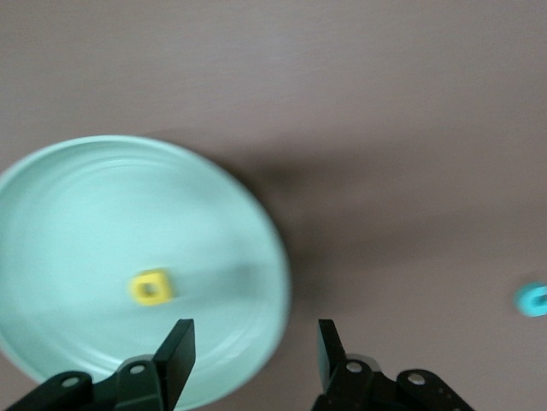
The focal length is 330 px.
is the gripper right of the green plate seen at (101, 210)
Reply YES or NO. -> YES.
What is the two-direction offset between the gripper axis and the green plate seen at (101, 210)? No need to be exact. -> Left by 10cm, then up by 6cm.
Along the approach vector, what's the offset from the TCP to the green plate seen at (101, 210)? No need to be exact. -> About 6cm.
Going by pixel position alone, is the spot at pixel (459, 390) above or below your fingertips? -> Below.
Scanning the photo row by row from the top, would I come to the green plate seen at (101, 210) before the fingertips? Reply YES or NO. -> YES.
